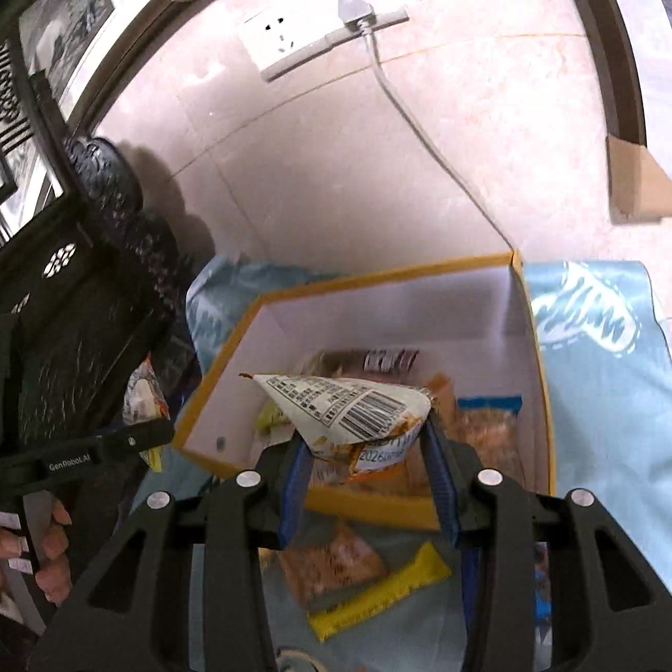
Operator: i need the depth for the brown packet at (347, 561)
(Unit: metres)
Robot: 0.220 metres.
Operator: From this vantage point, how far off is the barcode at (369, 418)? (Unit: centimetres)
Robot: 10.0 centimetres.
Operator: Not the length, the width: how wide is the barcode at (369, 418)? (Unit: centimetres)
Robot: 1.4 centimetres.
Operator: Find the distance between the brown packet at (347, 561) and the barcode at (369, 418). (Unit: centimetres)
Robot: 20.2 centimetres.
